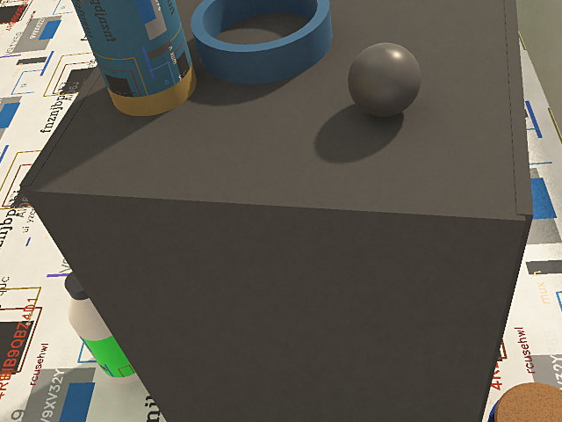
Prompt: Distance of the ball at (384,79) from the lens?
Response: 12.9 inches.

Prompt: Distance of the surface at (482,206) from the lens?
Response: 11.9 inches.

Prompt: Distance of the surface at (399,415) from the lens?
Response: 18.7 inches.

